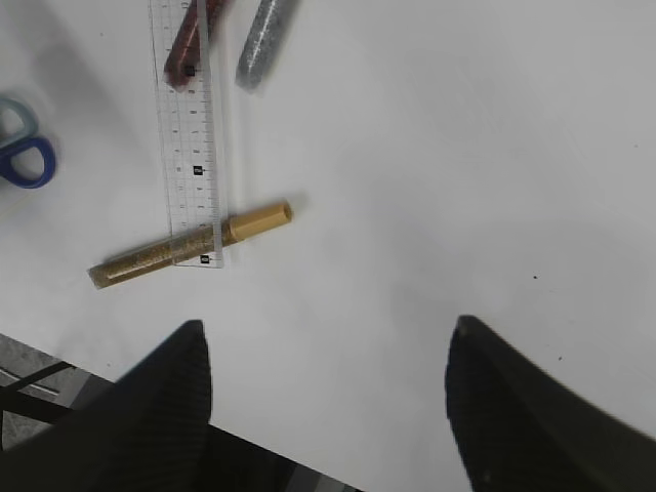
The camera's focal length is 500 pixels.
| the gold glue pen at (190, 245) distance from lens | 281 mm |
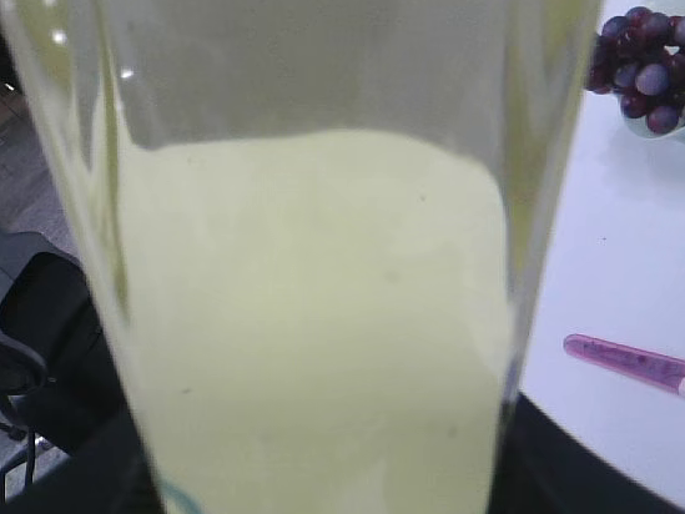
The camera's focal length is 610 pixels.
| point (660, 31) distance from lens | 380 mm |
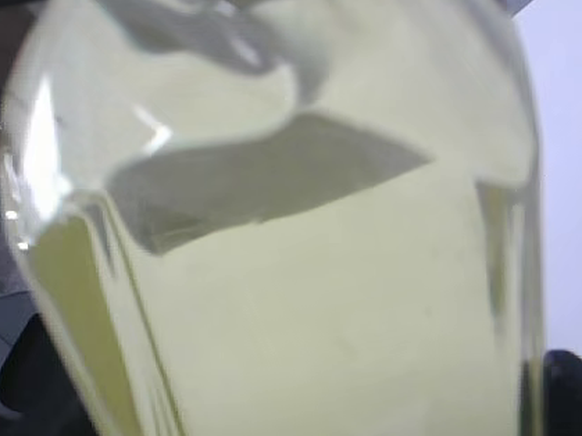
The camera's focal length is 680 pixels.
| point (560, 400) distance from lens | 102 mm |
